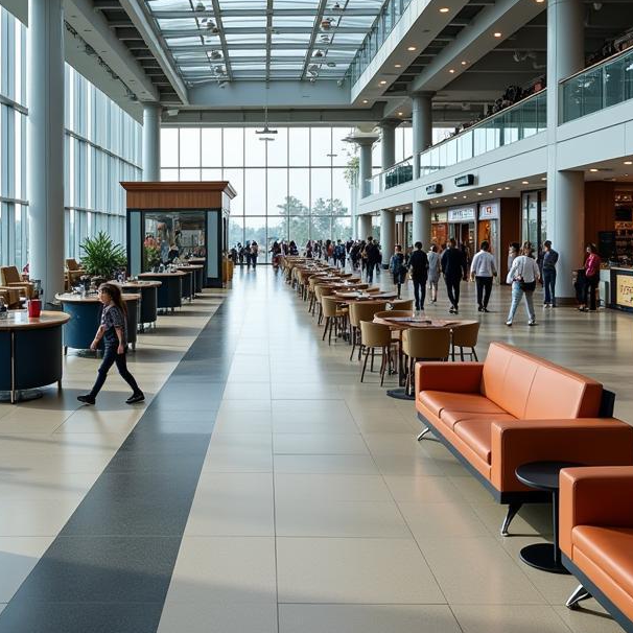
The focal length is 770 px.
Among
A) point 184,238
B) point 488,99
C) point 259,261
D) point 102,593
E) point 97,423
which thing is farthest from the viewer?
point 259,261

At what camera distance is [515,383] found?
5339 millimetres

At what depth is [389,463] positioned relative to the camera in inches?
219

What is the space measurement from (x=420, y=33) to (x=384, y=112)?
15668 millimetres

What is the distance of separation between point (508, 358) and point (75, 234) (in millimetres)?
20549

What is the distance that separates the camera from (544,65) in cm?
2686

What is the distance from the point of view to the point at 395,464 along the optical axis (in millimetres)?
5541

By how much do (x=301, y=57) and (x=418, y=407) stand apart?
79.8ft

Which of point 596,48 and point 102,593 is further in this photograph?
point 596,48

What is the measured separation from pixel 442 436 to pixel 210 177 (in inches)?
1450

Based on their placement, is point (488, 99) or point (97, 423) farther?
point (488, 99)

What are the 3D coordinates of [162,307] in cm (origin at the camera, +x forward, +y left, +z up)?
(1700, 345, 22)

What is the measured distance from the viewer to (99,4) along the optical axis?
733 inches

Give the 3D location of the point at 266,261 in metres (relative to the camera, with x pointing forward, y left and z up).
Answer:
(43.25, 2.84, 3.16)

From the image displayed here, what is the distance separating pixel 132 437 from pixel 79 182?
19.7 metres

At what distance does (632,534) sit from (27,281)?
14049mm

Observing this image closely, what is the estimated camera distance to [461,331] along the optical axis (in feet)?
26.1

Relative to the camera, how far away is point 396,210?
119 ft

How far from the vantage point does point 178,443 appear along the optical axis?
236 inches

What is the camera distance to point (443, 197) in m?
27.1

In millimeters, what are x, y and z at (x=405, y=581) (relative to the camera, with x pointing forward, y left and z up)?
(3695, -405, -1208)

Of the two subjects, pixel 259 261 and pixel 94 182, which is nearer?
pixel 94 182

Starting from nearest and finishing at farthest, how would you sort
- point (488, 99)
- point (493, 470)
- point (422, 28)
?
1. point (493, 470)
2. point (422, 28)
3. point (488, 99)
